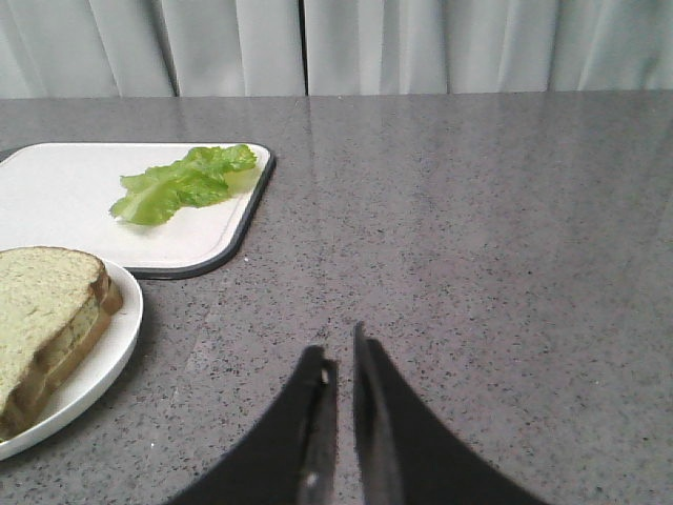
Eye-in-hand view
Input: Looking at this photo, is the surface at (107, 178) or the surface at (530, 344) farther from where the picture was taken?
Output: the surface at (107, 178)
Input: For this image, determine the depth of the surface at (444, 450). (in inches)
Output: approx. 2.8 in
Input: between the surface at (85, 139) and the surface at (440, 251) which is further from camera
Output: the surface at (85, 139)
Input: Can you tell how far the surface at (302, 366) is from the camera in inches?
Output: approx. 4.0 in
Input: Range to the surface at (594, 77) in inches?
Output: approx. 27.5 in
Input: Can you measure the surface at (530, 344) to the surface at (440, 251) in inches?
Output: approx. 4.4 in
